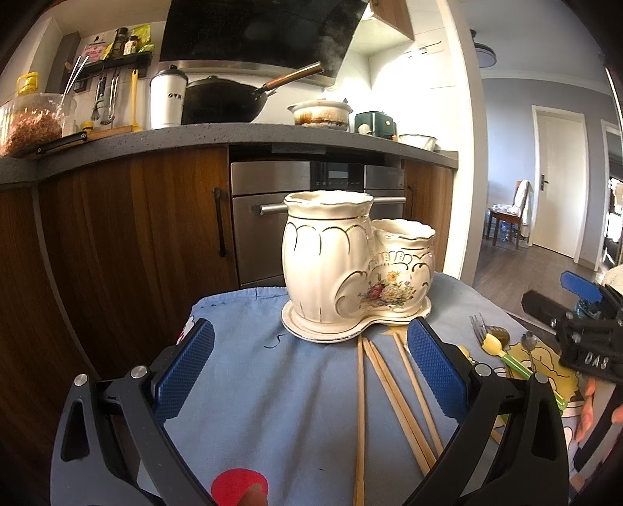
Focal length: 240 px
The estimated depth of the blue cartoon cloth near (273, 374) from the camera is 198 mm.
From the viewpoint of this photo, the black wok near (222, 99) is 544 mm away.
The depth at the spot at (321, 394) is 180 mm.
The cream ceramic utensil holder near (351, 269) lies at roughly 205 mm from the camera.
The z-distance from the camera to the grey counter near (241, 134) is 440 mm.
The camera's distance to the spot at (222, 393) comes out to 170 mm.
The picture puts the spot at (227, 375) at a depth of 191 mm.
